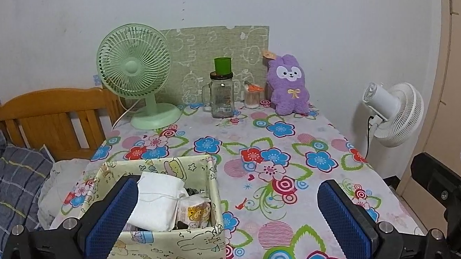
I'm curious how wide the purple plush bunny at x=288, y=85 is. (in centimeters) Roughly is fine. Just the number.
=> 12
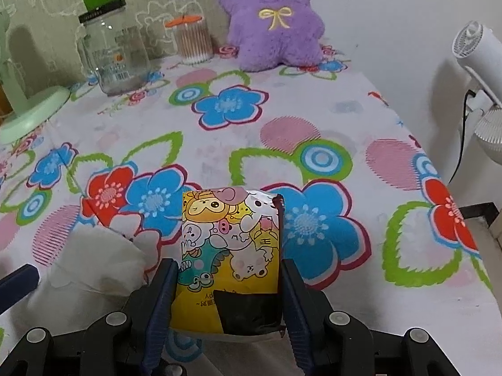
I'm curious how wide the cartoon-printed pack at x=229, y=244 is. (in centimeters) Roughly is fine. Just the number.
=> 4
